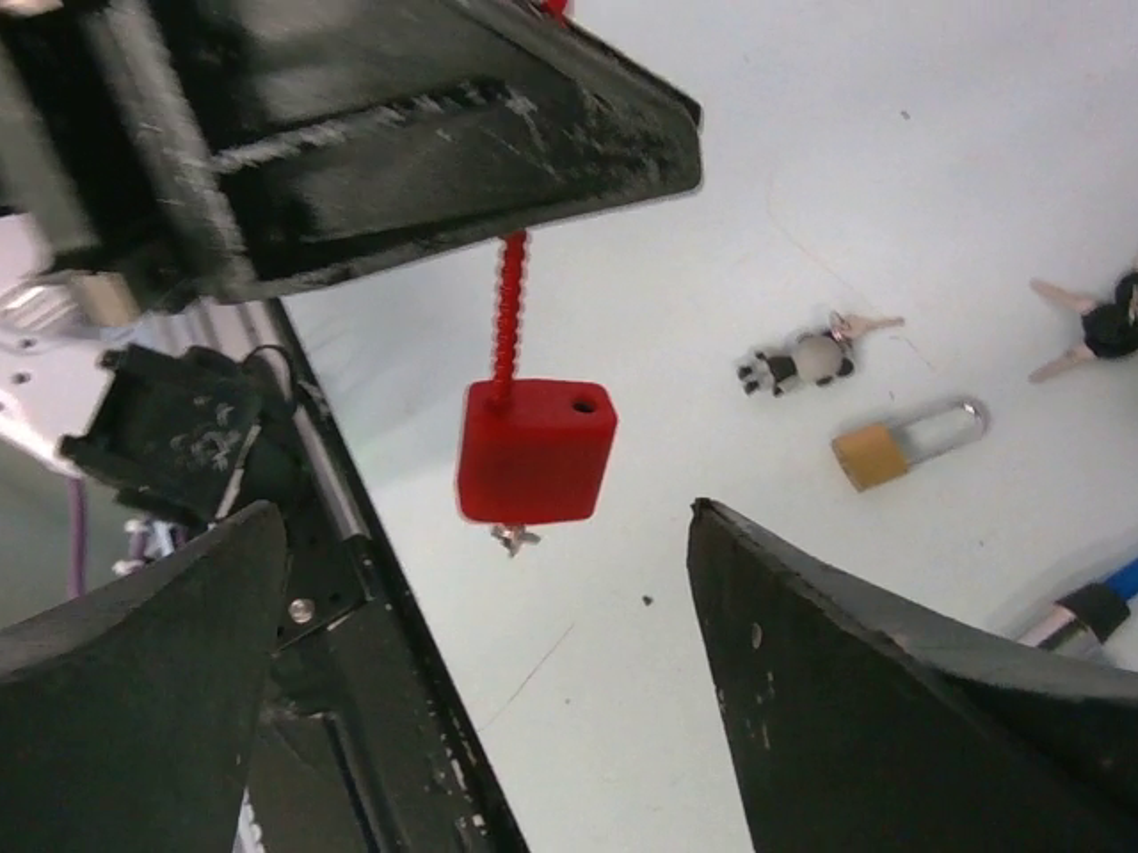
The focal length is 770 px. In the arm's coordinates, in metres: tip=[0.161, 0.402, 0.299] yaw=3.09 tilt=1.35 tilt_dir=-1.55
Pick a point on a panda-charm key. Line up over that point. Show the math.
Panda-charm key: at (815, 359)
Where the gripper would land: (654, 693)
Error right in the picture ≈ 0.105 m
Error up in the picture ≈ 0.166 m
Picture right, in the arm's axes = (cos(yaw), sin(yaw)) = (cos(3.09), sin(3.09)) = (-0.999, 0.052)
Picture up, in the arm's axes = (-sin(yaw), cos(yaw)) = (-0.052, -0.999)
Move = error right × picture right + error up × picture up = 0.105 × (-0.999, 0.052) + 0.166 × (-0.052, -0.999) = (-0.114, -0.160) m
Goal = tip + move = (0.161, 0.402) + (-0.114, -0.160) = (0.047, 0.242) m
Length of the move = √((-0.114)² + (-0.160)²) = 0.196 m
Lined up already (within 0.02 m)? 0.196 ≥ 0.02, so no
